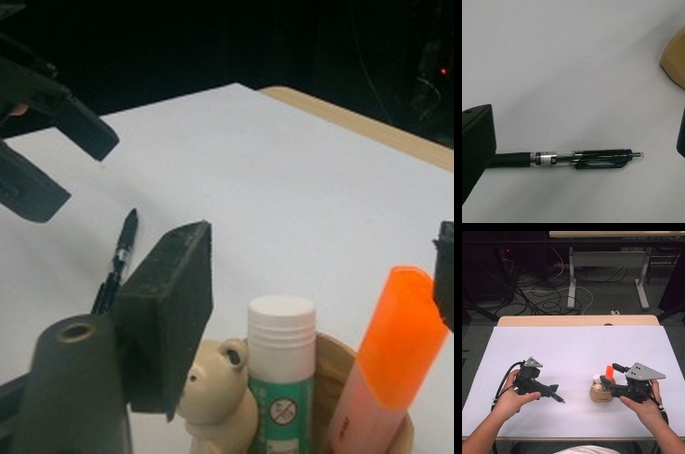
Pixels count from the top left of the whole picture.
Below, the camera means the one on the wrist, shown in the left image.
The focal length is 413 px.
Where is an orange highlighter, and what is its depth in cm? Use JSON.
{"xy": [390, 354], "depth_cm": 12.4}
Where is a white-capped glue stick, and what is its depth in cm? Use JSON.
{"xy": [282, 369], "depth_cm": 14.5}
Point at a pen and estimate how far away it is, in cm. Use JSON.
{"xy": [118, 261], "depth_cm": 30.0}
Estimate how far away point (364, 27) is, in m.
1.35
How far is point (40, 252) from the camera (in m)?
0.32
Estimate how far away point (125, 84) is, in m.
1.21
